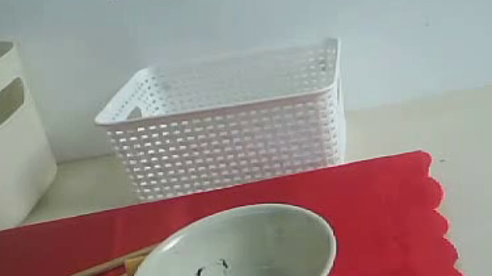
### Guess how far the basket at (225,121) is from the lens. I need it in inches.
21.5

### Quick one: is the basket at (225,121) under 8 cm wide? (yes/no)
no

